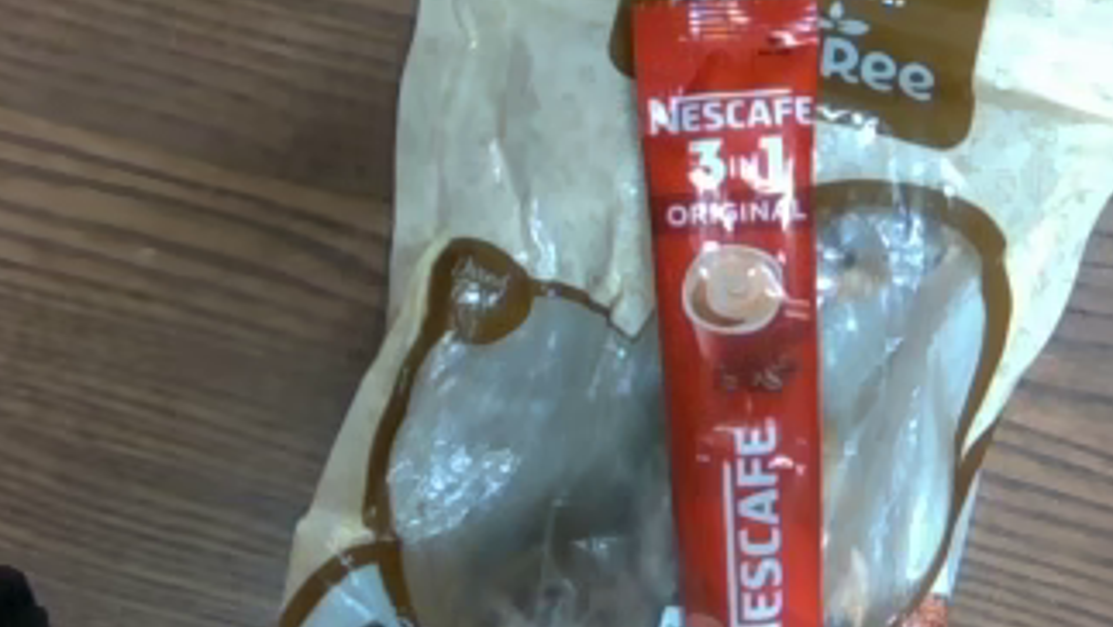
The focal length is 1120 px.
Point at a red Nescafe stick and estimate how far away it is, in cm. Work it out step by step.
Pixel: (721, 49)
Edge pixels: (666, 397), (814, 395)
Size in the image = √((814 - 666)² + (397 - 395)²) = 148 px
True size ≈ 2.7 cm
Depth = focal length · true size / size in the image = 1120 · 2.7 / 148 = 20.4 cm
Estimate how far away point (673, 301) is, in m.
0.206
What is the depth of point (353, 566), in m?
0.230
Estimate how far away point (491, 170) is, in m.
0.221
